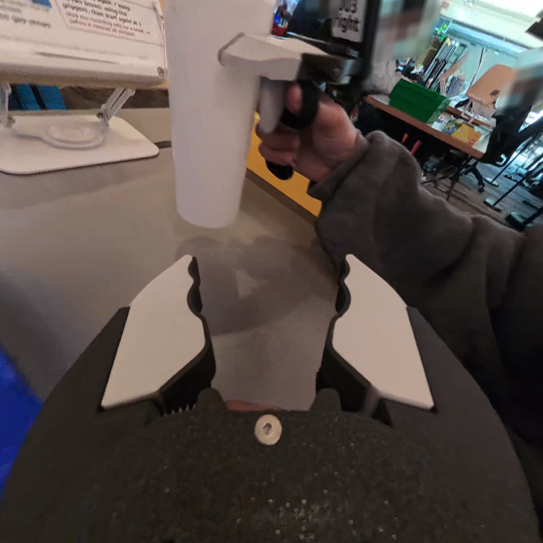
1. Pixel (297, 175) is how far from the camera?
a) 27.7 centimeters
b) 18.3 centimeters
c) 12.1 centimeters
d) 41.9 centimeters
d
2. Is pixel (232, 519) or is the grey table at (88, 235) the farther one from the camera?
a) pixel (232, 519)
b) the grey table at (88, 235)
b
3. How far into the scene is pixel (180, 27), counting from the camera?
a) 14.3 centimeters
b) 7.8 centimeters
a
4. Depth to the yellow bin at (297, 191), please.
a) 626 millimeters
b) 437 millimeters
b
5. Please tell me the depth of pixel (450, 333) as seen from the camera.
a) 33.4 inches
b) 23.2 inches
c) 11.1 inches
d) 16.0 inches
c
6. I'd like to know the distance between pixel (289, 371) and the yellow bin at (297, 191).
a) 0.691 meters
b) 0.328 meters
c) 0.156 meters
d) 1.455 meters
b
